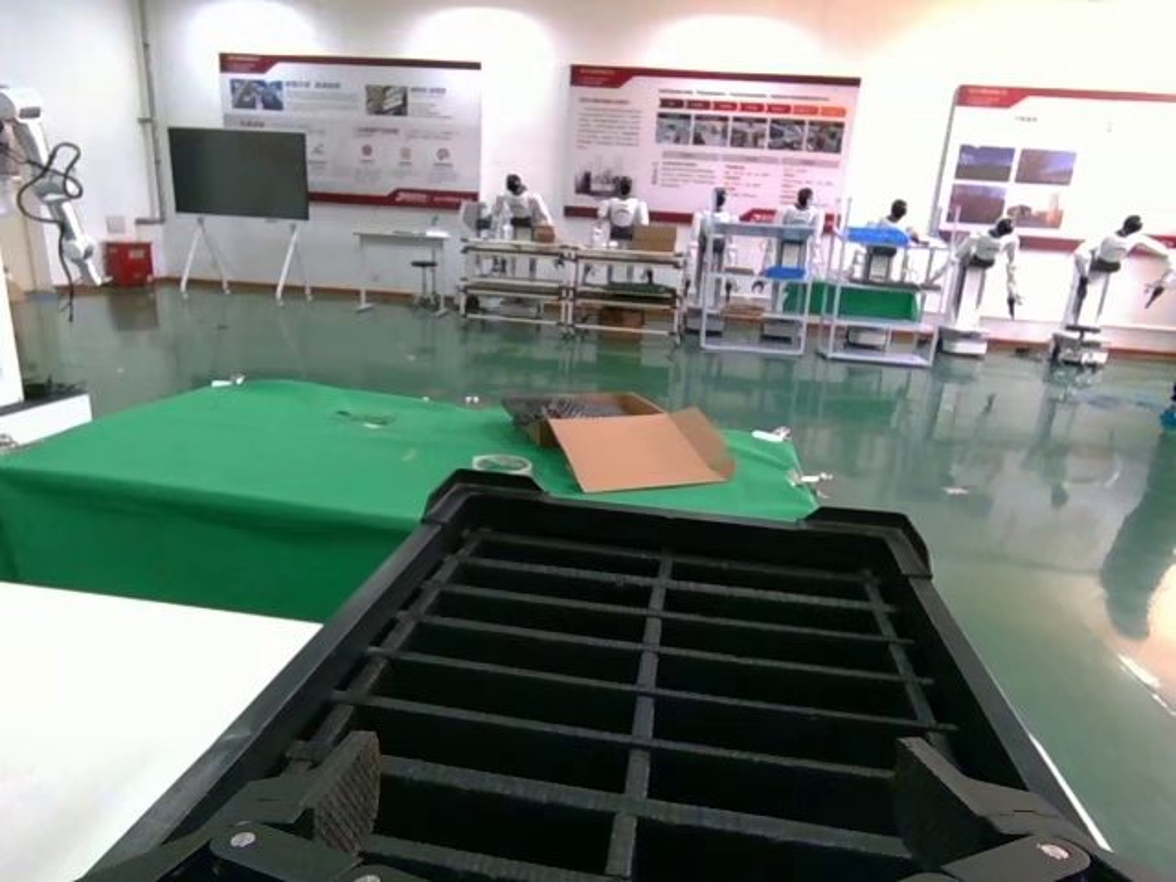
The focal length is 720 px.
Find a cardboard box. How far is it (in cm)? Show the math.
Position in the image: (647, 451)
Endpoints: (567, 457), (725, 444)
Size in pixels = sqrt((725 - 567)^2 + (457 - 444)^2) = 159 px
True size ≈ 26.4 cm
Distance = focal length * true size / size in pixels = 720 * 26.4 / 159 = 119.5 cm
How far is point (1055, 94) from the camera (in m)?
5.880
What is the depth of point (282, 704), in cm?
29.7
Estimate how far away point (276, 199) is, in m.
6.796
